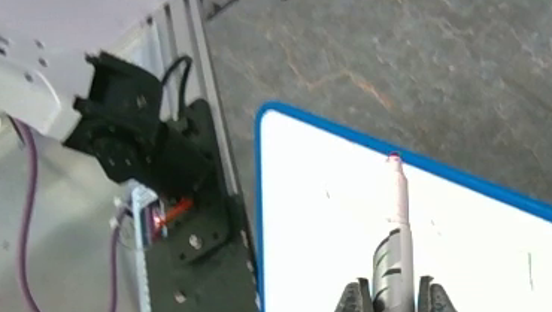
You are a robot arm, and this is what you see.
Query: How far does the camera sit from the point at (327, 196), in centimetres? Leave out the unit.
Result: 38
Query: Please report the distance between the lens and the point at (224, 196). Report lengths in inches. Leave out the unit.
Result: 25
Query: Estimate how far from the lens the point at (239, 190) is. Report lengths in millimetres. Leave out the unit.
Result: 644
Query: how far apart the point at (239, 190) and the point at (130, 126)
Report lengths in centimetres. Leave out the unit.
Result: 12
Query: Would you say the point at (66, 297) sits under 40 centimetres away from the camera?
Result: No.
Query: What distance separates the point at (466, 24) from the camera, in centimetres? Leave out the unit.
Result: 57
